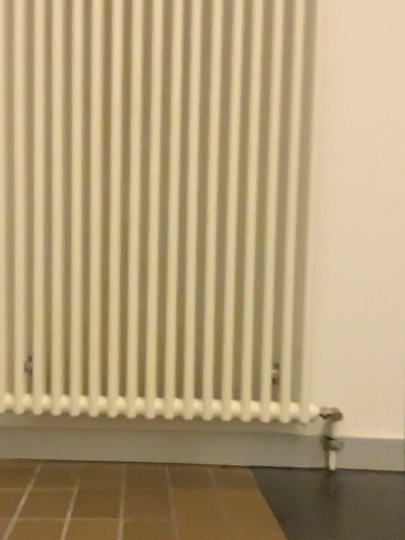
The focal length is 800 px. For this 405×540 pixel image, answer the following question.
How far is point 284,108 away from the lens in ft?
6.22

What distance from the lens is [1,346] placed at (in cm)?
193

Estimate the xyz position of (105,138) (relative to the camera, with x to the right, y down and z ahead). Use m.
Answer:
(-0.23, -0.31, 1.92)

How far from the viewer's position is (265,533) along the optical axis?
1461 millimetres

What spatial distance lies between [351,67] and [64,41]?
0.68 meters

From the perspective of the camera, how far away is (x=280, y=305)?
1.90 m

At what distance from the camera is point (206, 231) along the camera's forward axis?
191 centimetres

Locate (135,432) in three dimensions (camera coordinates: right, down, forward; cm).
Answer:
(-17, 41, 199)

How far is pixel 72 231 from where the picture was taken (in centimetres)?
191

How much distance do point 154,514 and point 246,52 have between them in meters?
1.06

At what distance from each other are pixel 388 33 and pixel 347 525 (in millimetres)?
1119

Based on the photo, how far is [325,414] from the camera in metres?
1.87

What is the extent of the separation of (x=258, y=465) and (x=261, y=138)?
0.78 metres

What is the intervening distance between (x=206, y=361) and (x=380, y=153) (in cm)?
64

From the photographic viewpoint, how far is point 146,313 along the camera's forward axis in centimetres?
194

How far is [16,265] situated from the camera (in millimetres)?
1921

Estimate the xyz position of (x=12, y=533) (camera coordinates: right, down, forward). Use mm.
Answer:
(-347, 480, 1419)
